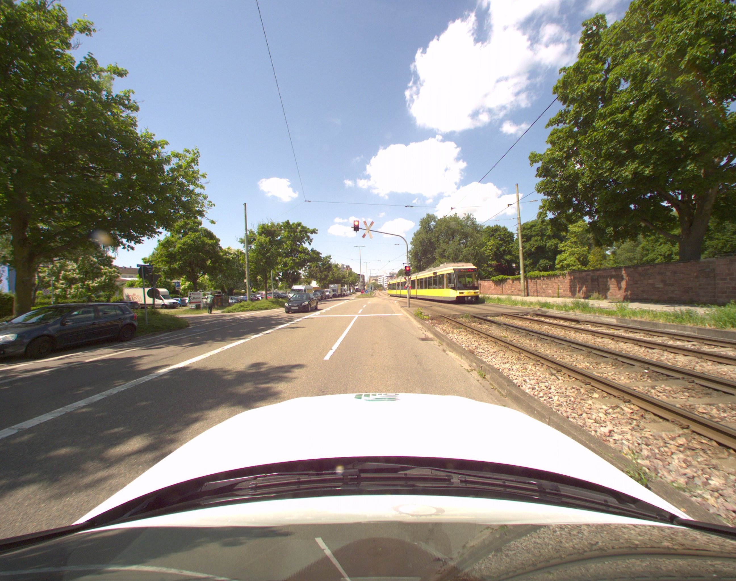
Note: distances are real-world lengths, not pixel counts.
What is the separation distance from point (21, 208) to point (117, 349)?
597 centimetres

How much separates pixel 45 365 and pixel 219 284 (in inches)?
2490

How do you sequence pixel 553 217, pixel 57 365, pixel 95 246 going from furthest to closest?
1. pixel 553 217
2. pixel 95 246
3. pixel 57 365

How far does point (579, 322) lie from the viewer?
1061 centimetres

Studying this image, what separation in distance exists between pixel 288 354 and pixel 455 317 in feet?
31.5

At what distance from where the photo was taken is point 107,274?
33.9m

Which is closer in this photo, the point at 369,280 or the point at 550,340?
the point at 550,340

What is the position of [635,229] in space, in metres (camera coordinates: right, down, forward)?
(15.19, -3.38, 15.97)

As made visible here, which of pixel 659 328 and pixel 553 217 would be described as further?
pixel 553 217

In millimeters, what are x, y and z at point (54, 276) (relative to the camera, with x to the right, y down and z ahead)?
(-18462, -716, 15935)

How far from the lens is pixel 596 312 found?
37.0ft

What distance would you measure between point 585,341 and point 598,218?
1069cm

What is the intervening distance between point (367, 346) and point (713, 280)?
611 inches

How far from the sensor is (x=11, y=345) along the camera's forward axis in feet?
24.2

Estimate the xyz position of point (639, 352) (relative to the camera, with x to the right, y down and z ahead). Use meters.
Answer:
(5.64, 1.34, 5.83)

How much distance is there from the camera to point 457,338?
26.6 feet

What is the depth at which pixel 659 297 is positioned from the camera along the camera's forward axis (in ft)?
46.5

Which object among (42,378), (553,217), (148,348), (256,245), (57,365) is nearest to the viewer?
(42,378)

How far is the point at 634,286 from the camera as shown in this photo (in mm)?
15529

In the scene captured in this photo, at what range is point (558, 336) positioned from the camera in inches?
312

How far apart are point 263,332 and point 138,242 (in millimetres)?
7030

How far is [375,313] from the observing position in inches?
691

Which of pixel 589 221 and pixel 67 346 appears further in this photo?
pixel 589 221
